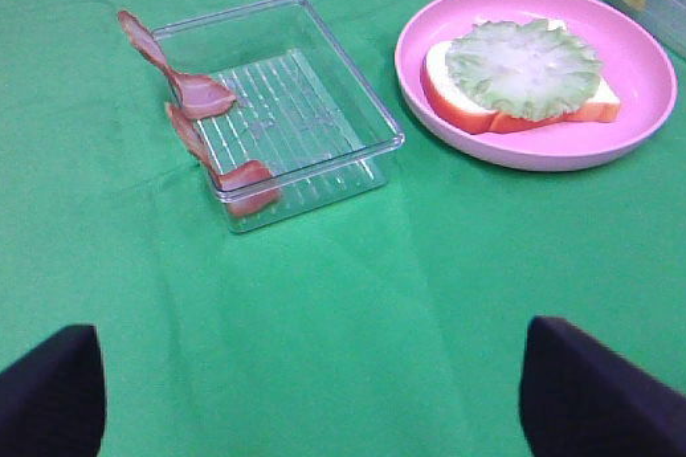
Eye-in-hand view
If the image were flipped left-to-right, on which side of the white bread slice @ (452, 105) would the bacon @ (204, 98) be, right or left?
A: right
B: left
=> A: right
If the camera pans right, will the white bread slice @ (452, 105) drift toward the middle of the frame?
A: no
B: yes
=> B: yes
In a left-to-right scan of the image, is the bacon @ (204, 98) met after or before the midpoint?
A: after
B: before
=> B: before
